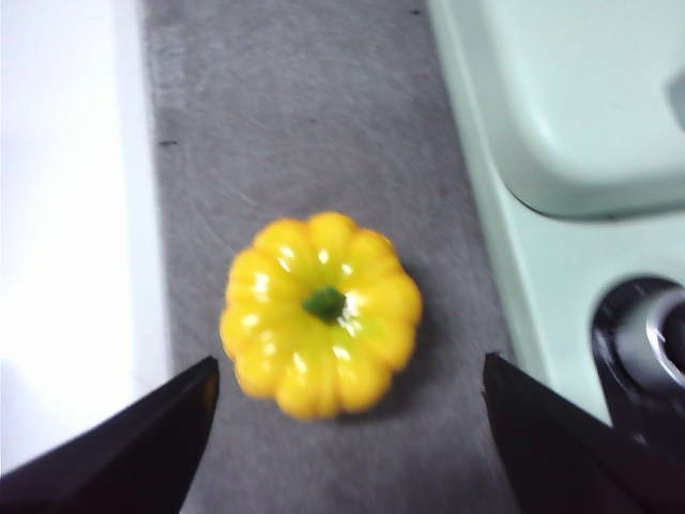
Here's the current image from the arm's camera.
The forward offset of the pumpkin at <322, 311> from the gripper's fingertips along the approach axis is 0.048 meters.
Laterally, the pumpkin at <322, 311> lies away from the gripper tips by 0.011 meters to the left.
